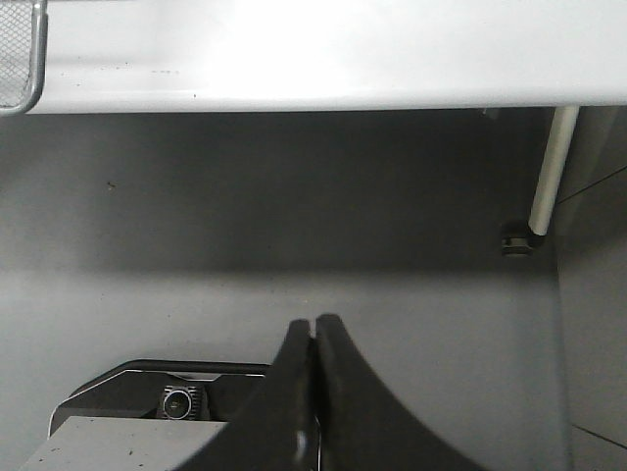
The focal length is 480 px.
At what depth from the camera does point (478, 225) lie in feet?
3.607

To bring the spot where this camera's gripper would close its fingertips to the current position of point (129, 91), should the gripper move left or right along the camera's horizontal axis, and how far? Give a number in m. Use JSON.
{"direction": "left", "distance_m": 0.141}

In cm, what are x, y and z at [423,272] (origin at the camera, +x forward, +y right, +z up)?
(108.5, 25.4, -10.8)

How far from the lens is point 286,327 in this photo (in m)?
1.076

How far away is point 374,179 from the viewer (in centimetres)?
113.0

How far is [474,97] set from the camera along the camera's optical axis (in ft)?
1.170

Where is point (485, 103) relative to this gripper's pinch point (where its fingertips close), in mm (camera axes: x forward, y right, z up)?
(245, 127, 122)

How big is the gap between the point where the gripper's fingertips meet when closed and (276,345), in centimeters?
98.5

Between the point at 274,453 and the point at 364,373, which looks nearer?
the point at 274,453

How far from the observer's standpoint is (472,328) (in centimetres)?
105.7

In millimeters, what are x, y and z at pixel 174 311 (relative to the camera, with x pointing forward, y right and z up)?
(1091, -306, -197)

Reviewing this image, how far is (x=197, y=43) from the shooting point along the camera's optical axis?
37.5cm

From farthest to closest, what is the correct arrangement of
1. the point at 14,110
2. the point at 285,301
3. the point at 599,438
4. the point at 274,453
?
the point at 285,301
the point at 599,438
the point at 14,110
the point at 274,453

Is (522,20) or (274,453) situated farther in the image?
(522,20)

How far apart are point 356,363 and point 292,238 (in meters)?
1.022

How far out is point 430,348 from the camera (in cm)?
105.4

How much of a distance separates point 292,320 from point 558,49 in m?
0.828

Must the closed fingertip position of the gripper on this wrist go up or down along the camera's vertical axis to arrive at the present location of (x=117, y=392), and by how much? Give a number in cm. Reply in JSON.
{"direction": "down", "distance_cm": 29.6}

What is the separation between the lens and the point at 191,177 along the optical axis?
1.150m

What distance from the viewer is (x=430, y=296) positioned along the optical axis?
107.4 centimetres

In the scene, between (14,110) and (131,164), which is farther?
(131,164)

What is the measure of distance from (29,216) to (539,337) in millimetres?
1193

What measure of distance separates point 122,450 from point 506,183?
0.933 meters

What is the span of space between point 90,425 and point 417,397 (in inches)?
25.16

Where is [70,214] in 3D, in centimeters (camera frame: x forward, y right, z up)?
(115.2, -57.0, 2.3)

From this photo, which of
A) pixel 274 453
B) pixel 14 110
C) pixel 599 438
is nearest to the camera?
pixel 274 453

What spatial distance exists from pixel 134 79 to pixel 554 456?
42.33 inches
